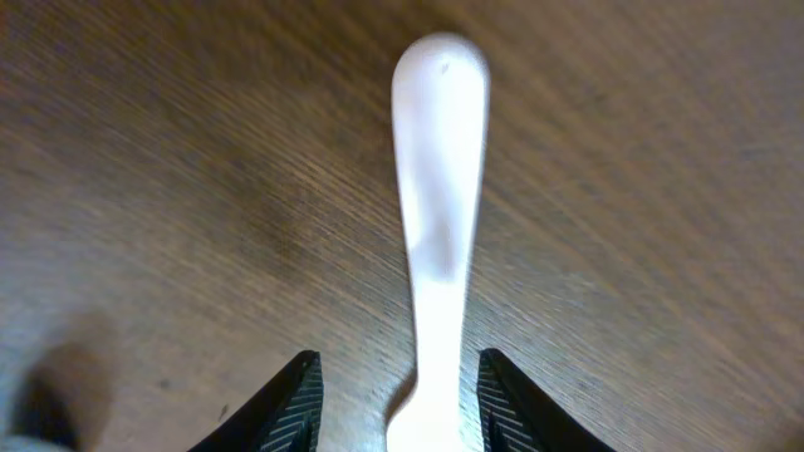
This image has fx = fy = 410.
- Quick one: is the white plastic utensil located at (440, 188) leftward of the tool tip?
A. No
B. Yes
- A.
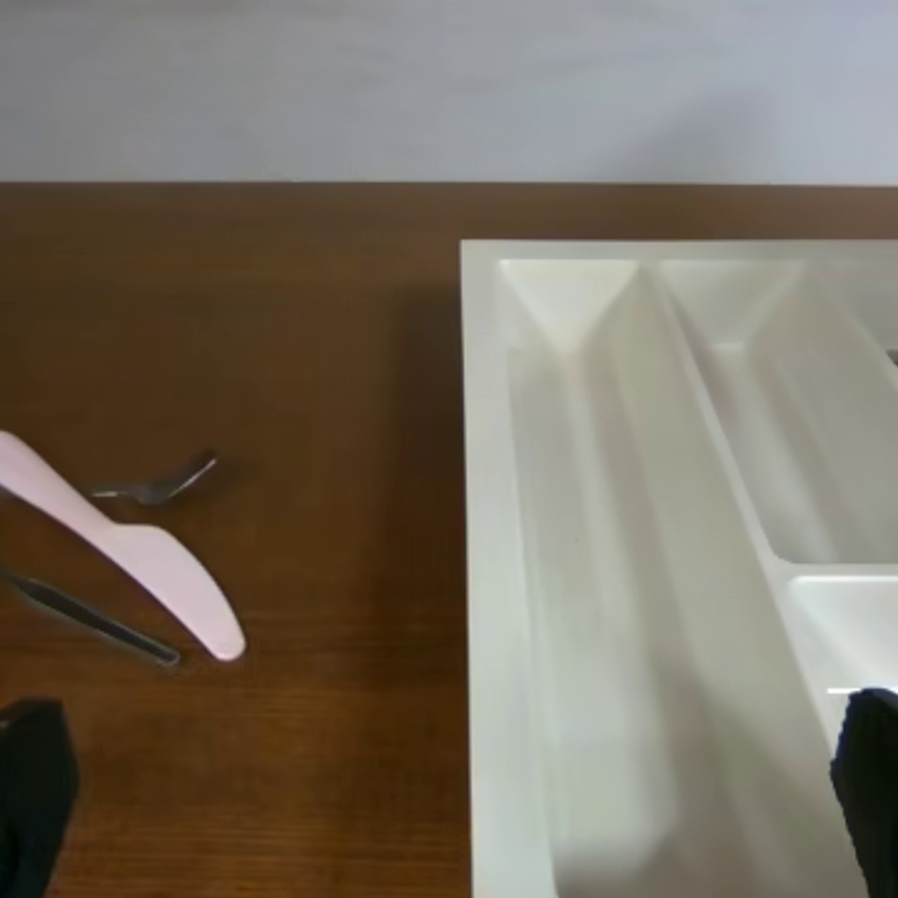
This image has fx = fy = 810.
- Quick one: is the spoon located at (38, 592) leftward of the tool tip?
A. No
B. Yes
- B.
